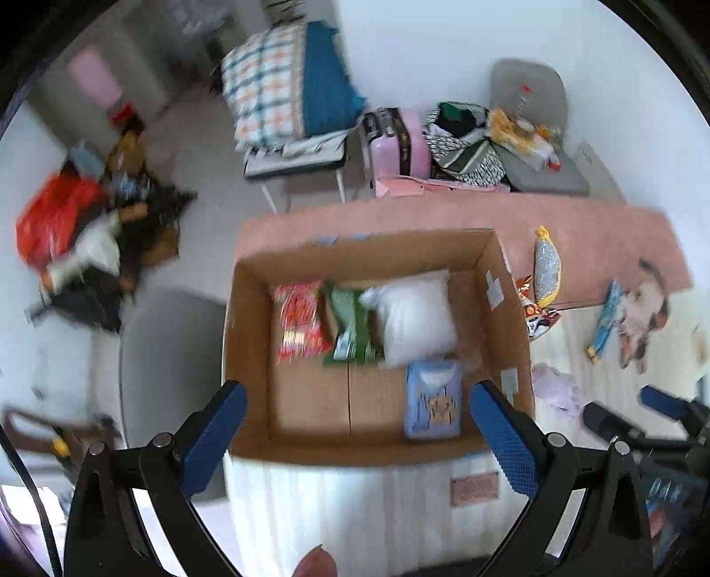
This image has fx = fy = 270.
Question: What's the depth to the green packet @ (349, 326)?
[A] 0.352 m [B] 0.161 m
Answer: [A] 0.352 m

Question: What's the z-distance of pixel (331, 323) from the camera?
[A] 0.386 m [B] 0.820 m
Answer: [A] 0.386 m

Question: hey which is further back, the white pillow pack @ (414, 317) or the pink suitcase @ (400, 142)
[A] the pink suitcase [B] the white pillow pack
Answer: [A] the pink suitcase

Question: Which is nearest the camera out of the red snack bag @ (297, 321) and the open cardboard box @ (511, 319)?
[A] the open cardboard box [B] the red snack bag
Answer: [A] the open cardboard box

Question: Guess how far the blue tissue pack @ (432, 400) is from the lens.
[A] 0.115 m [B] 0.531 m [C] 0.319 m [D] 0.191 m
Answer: [C] 0.319 m

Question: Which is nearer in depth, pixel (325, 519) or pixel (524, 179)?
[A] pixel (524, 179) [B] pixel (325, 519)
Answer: [B] pixel (325, 519)

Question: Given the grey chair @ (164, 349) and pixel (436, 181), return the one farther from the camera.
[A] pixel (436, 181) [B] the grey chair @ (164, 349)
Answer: [A] pixel (436, 181)

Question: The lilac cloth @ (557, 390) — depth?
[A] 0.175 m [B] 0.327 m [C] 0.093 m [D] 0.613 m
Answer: [B] 0.327 m

